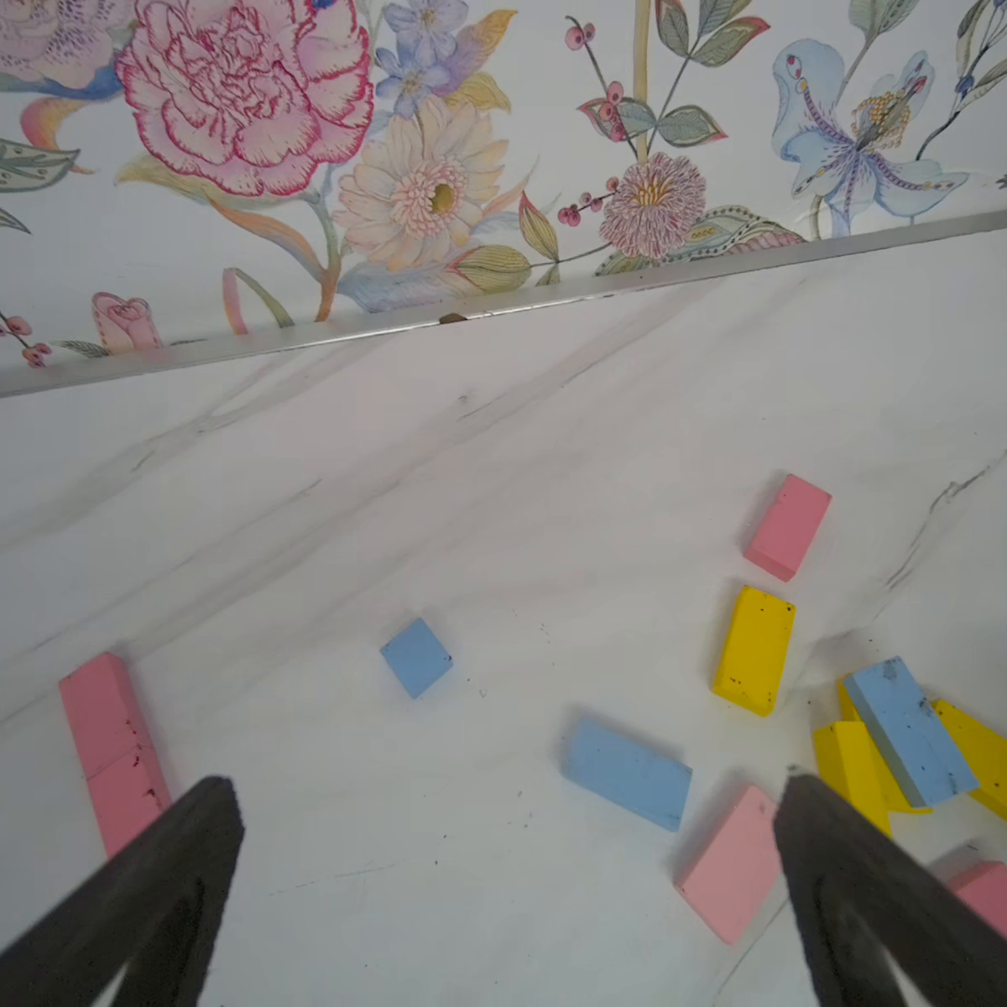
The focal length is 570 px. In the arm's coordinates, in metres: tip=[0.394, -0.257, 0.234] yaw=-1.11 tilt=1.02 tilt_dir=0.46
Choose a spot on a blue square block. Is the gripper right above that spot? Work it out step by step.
Blue square block: at (615, 767)
Where the gripper would land: (518, 847)
Gap right in the image ≈ 0.050 m
Gap up in the image ≈ 0.032 m
Image right, in the arm's axes = (cos(yaw), sin(yaw)) = (cos(-1.11), sin(-1.11)) = (0.445, -0.896)
Image up, in the arm's axes = (-sin(yaw), cos(yaw)) = (0.896, 0.445)
Move = gap right × image right + gap up × image up = 0.050 × (0.445, -0.896) + 0.032 × (0.896, 0.445) = (0.051, -0.031) m
New position = tip + move = (0.394, -0.257) + (0.051, -0.031) = (0.445, -0.288) m
Distance to move = √(0.051² + (-0.031)²) = 0.060 m
Lined up (within 0.02 m)? 0.060 ≥ 0.02, so no
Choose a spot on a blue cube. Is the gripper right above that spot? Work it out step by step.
Blue cube: at (923, 757)
Where the gripper would land: (518, 847)
Gap right in the image ≈ 0.192 m
Gap up in the image ≈ 0.032 m
Image right, in the arm's axes = (cos(yaw), sin(yaw)) = (cos(-1.11), sin(-1.11)) = (0.445, -0.896)
Image up, in the arm's axes = (-sin(yaw), cos(yaw)) = (0.896, 0.445)
Move = gap right × image right + gap up × image up = 0.192 × (0.445, -0.896) + 0.032 × (0.896, 0.445) = (0.114, -0.158) m
New position = tip + move = (0.394, -0.257) + (0.114, -0.158) = (0.508, -0.415) m
Distance to move = √(0.114² + (-0.158)²) = 0.195 m
Lined up (within 0.02 m)? 0.195 ≥ 0.02, so no
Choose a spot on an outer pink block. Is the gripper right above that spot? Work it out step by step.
Outer pink block: at (727, 883)
Where the gripper would land: (518, 847)
Gap right in the image ≈ 0.097 m
Gap up in the image ≈ -0.014 m
Image right, in the arm's axes = (cos(yaw), sin(yaw)) = (cos(-1.11), sin(-1.11)) = (0.445, -0.896)
Image up, in the arm's axes = (-sin(yaw), cos(yaw)) = (0.896, 0.445)
Move = gap right × image right + gap up × image up = 0.097 × (0.445, -0.896) + (-0.014) × (0.896, 0.445) = (0.031, -0.093) m
New position = tip + move = (0.394, -0.257) + (0.031, -0.093) = (0.425, -0.350) m
Distance to move = √(0.031² + (-0.093)²) = 0.098 m
Lined up (within 0.02 m)? 0.098 ≥ 0.02, so no
